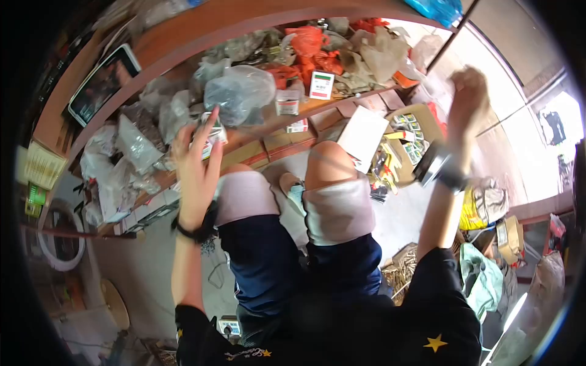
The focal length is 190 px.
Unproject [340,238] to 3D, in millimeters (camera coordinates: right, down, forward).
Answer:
(83, 109, 376)

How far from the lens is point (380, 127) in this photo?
71.1 cm

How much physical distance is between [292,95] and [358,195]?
369 mm

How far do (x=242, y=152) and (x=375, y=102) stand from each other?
2.275ft

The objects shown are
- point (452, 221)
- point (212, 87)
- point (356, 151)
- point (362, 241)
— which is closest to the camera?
point (452, 221)

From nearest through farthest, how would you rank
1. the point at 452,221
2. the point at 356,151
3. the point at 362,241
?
the point at 452,221 < the point at 362,241 < the point at 356,151

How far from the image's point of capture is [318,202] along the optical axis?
0.381 metres

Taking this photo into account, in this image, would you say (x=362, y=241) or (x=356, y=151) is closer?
(x=362, y=241)

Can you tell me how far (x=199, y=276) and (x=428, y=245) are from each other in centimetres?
42.4

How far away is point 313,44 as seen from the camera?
0.534 meters

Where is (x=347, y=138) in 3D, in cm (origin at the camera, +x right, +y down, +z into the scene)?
(17.2, -17.7, 67.1)

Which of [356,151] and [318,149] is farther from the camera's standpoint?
[356,151]

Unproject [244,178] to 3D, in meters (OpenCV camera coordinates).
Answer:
(-0.107, -0.013, 0.347)

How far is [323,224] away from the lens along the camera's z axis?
382mm

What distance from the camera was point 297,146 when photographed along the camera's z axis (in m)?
0.853

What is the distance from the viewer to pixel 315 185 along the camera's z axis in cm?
39.0

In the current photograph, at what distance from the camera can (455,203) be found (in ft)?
0.759

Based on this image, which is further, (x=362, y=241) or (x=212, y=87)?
(x=212, y=87)

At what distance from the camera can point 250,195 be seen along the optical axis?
349 millimetres

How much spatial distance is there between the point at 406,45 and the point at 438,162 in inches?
25.26

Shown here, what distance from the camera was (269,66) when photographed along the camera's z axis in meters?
0.559

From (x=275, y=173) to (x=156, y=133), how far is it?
58.9 cm

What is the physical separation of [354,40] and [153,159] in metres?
0.815
